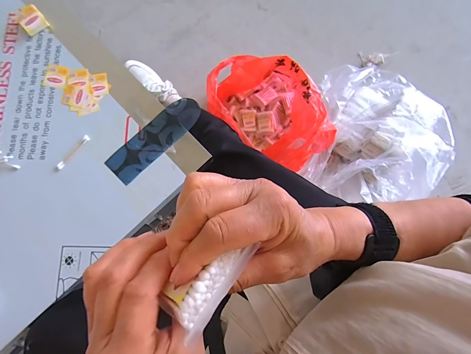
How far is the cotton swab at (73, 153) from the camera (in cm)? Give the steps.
Endpoints: (88, 136), (56, 170)
Real size: about 8.3 cm
Size in the image = sqrt((88 - 56)^2 + (170 - 136)^2) = 47 px
Focal length: about 270 px
Depth = focal length * real size / size in the image = 270 * 8.3 / 47 = 47.7 cm
